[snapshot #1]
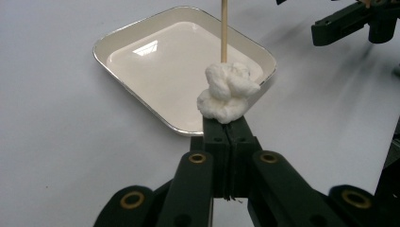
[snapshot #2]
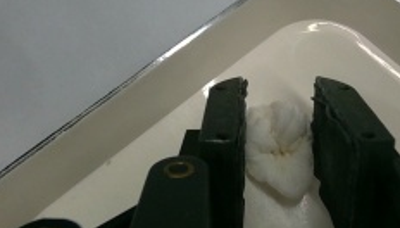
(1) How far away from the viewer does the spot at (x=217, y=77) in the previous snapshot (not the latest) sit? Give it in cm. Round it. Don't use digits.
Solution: Nine centimetres
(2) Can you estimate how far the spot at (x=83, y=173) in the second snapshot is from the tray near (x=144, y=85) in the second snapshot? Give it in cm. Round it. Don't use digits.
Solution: Three centimetres
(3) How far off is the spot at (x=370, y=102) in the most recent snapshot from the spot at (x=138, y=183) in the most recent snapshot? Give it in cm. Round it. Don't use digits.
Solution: Eight centimetres
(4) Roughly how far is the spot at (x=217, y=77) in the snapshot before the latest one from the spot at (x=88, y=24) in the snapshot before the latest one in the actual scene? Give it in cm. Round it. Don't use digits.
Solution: Twenty-three centimetres
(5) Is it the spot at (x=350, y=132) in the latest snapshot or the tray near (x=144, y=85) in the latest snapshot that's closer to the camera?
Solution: The spot at (x=350, y=132) in the latest snapshot
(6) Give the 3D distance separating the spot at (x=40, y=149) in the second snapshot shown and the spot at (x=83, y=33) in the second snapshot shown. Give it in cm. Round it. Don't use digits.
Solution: Five centimetres
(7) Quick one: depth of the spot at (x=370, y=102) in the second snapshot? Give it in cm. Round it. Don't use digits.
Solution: Eleven centimetres
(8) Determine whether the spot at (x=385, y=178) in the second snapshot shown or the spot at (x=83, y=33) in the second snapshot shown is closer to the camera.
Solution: The spot at (x=385, y=178) in the second snapshot shown
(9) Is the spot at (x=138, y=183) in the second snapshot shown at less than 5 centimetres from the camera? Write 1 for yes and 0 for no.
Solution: 0
